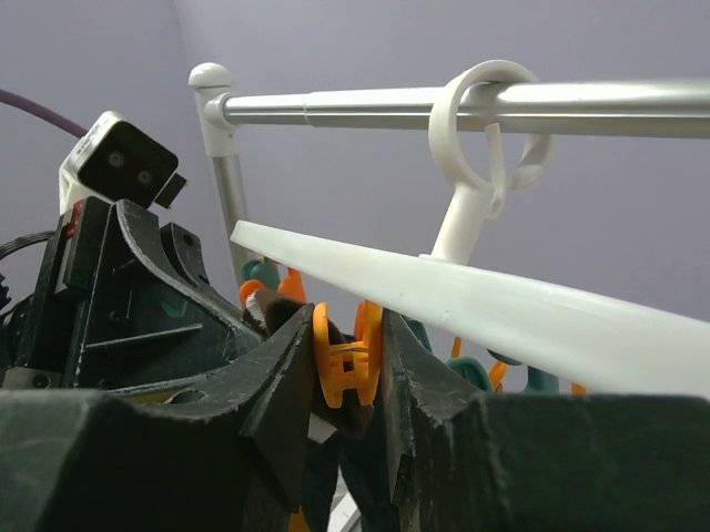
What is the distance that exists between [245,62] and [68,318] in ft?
2.086

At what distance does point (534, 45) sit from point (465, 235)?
0.368 metres

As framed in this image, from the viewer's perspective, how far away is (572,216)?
46.8 centimetres

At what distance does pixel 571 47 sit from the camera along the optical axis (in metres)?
0.427

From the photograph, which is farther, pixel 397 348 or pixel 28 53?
pixel 28 53

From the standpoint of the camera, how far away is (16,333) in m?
0.209

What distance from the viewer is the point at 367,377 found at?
0.135 meters

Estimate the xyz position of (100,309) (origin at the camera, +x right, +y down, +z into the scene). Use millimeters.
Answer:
(-115, 20, 189)

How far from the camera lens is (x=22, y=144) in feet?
2.163

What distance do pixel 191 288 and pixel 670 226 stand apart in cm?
43.5

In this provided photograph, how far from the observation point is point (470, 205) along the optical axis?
7.11 inches

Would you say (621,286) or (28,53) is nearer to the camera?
(621,286)

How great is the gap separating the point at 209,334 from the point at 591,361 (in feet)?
0.461

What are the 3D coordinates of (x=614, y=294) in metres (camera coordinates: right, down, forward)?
(0.265, 0.033, 0.460)

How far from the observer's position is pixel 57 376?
177mm

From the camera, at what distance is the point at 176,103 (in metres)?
0.803

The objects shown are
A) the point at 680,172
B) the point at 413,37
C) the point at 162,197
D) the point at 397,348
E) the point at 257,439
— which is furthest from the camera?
the point at 413,37

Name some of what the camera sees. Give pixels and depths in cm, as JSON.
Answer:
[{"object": "rack pole", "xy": [334, 108], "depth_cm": 26.4}, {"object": "orange clip", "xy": [345, 371], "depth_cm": 13.3}]
